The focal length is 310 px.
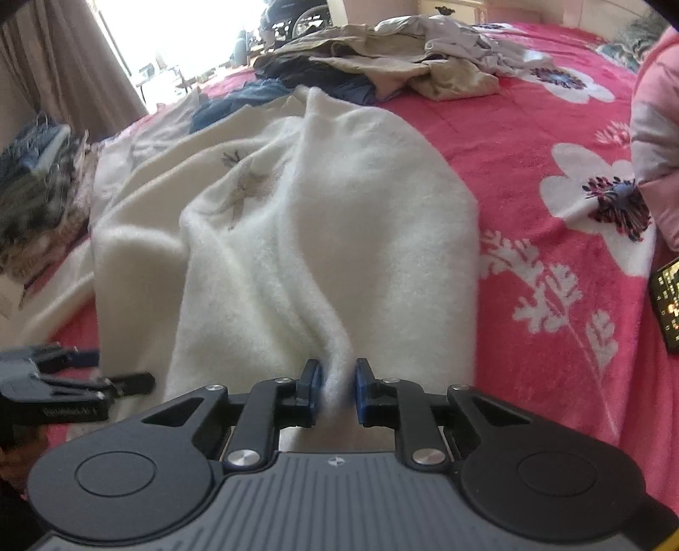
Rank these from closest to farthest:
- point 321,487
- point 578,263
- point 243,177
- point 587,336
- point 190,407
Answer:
point 321,487 < point 190,407 < point 587,336 < point 578,263 < point 243,177

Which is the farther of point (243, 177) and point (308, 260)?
point (243, 177)

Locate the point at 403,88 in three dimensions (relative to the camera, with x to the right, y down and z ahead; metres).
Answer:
(0.105, -0.321, 0.421)

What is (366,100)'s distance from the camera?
1.381 feet

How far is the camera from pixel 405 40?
469 mm

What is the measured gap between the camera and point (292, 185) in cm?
25.4

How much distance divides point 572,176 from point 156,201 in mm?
477

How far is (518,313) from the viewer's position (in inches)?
8.10

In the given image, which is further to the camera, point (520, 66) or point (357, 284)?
point (520, 66)

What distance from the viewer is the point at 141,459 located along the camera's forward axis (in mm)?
50

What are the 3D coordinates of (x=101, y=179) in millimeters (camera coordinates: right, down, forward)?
(-441, -208, 443)

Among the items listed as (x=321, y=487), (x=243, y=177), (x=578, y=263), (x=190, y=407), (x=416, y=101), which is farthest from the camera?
(x=416, y=101)

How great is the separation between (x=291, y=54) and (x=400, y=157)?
1.348 ft

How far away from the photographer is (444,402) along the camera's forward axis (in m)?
0.085

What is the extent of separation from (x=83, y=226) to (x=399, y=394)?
0.581m

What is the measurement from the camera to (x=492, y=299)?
0.216 metres

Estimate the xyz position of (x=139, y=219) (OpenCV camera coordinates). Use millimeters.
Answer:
(-209, -75, 283)

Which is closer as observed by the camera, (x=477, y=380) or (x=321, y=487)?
(x=321, y=487)

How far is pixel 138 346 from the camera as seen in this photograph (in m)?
0.237

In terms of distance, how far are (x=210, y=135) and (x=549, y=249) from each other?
1.445 feet

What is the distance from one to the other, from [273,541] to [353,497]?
0.68 inches

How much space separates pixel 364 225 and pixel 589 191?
0.271m

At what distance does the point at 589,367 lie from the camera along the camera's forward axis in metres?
0.170
